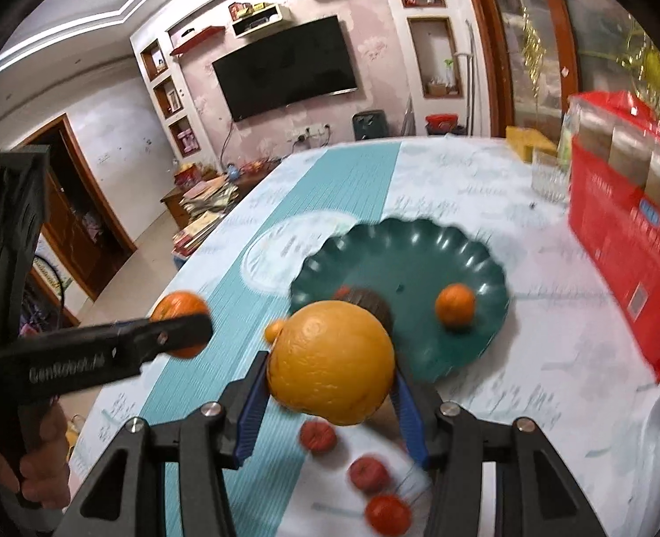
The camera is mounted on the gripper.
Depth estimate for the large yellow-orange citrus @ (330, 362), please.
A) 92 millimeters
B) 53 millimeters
A
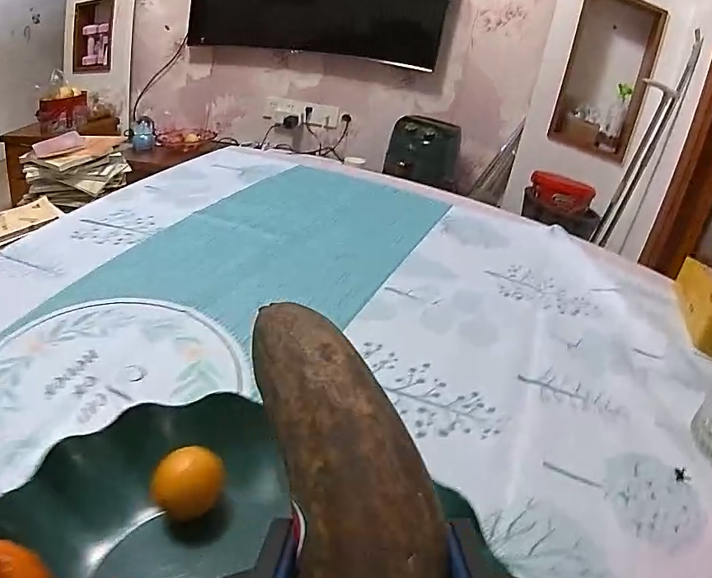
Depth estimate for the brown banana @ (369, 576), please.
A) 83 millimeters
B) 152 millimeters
A
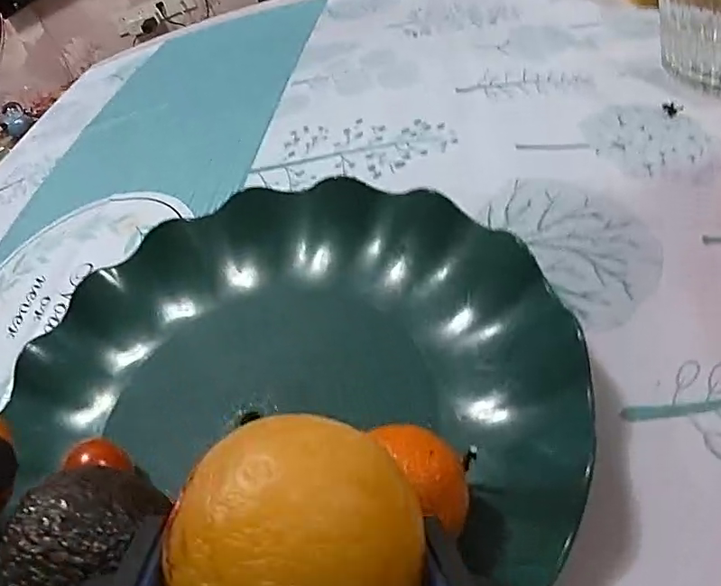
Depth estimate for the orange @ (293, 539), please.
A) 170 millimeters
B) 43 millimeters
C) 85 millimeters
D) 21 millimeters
C
